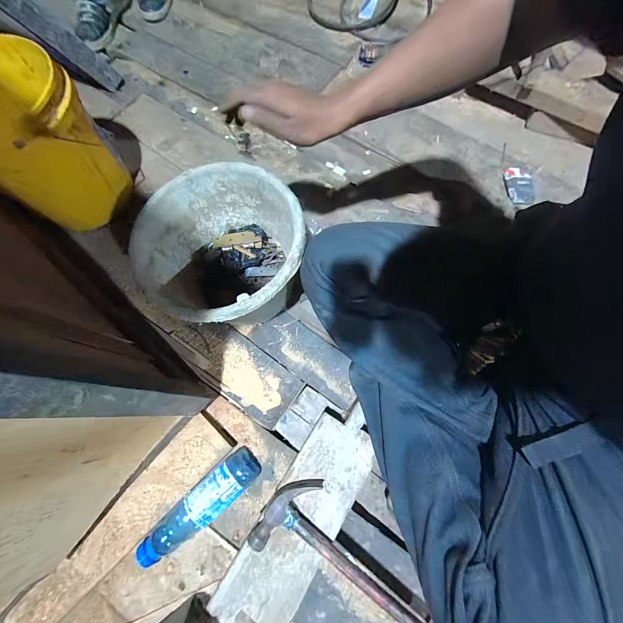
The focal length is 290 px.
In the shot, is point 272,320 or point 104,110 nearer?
point 272,320

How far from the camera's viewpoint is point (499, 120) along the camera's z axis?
0.755 meters

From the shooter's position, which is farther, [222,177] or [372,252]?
[222,177]

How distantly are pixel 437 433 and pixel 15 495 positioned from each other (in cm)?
48.1

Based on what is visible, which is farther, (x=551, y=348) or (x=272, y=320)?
(x=272, y=320)

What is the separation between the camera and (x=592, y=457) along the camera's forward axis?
0.332 m

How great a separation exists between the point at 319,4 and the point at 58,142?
0.856 metres

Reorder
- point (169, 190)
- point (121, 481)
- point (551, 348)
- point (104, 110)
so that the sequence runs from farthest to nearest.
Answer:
point (104, 110)
point (169, 190)
point (121, 481)
point (551, 348)

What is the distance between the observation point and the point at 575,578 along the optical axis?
29.5 cm

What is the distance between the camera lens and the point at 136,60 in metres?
0.882

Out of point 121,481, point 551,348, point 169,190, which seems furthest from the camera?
point 169,190

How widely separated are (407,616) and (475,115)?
41.00 inches

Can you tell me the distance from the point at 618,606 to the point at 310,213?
28.72 inches

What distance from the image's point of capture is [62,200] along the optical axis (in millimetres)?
612

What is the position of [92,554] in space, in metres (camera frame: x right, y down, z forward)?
(-0.342, 0.380, 0.461)

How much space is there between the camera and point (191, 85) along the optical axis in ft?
2.778

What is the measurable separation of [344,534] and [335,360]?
11.89 inches

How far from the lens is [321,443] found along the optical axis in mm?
498

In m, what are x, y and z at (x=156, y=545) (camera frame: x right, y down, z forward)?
(-0.244, 0.369, 0.464)

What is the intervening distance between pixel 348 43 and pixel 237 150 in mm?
456

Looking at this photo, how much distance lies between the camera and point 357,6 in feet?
2.814

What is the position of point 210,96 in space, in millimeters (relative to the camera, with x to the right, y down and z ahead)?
(-286, -611, 837)

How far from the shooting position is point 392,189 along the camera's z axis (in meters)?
0.736
